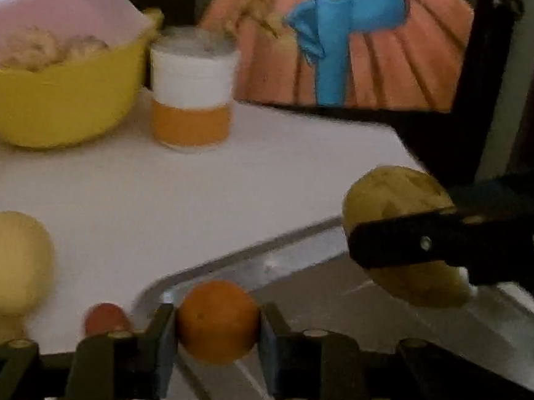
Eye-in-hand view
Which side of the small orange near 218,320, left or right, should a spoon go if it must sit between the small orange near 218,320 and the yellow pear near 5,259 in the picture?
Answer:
left
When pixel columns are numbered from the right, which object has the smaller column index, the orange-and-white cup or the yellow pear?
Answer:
the orange-and-white cup
